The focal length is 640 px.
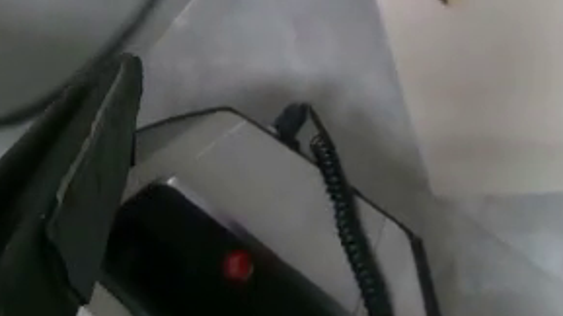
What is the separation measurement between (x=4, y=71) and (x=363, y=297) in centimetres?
56.3

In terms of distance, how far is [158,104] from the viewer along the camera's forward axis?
38.70 inches

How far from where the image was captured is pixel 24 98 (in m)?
0.906

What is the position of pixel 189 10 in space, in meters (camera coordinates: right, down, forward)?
(-0.144, -0.236, 1.016)

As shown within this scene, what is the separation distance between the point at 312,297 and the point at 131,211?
205 millimetres

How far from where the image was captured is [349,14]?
36.73 inches

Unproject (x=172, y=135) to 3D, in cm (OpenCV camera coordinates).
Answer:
(-11.2, -2.5, 68.0)

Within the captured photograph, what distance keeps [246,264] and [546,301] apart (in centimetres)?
37.7

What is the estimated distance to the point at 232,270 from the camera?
621 millimetres

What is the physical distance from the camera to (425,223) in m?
0.815

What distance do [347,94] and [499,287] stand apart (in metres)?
0.326

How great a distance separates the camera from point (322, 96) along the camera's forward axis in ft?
2.977

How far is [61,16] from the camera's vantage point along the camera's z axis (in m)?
0.864

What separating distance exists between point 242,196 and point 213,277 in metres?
0.082

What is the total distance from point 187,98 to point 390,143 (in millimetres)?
317

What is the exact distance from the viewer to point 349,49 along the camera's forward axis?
36.06 inches

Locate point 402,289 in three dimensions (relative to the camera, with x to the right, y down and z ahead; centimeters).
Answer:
(11.0, 11.8, 58.2)

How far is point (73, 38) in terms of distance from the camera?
89.9cm
